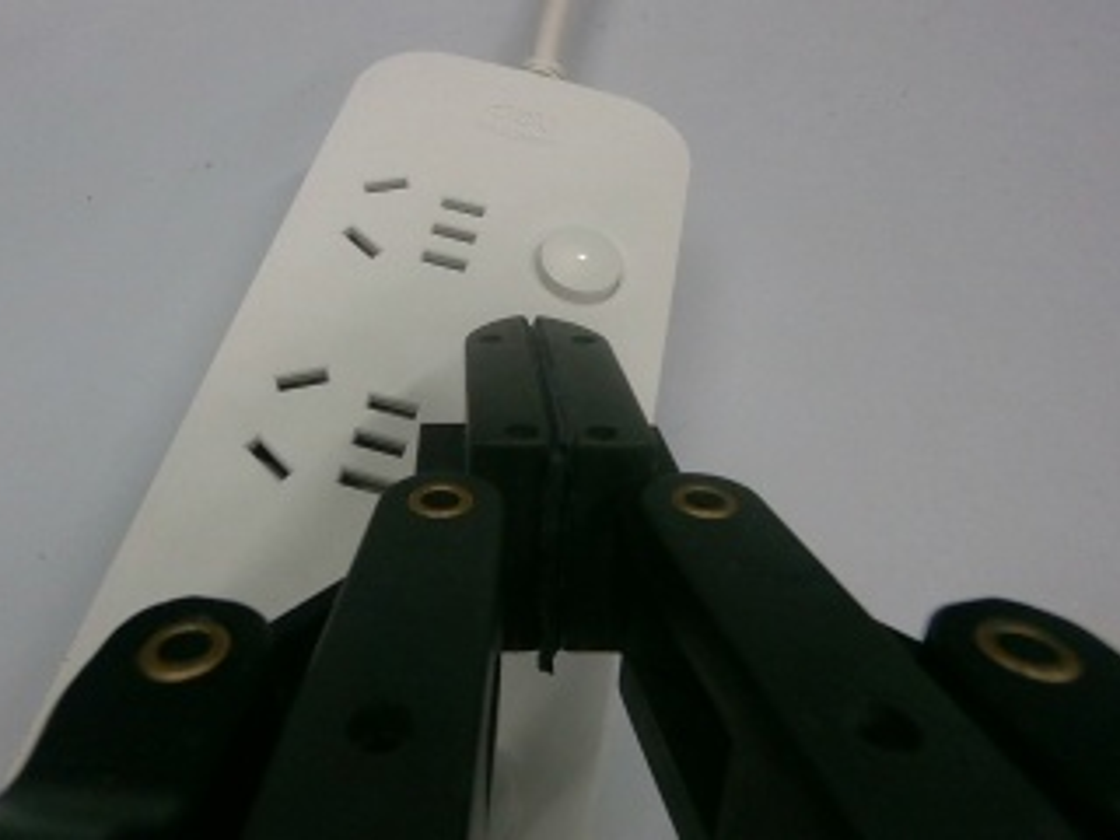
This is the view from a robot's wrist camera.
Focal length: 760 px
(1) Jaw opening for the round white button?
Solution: 1.5 cm
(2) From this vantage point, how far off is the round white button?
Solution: Maybe 13.3 cm.
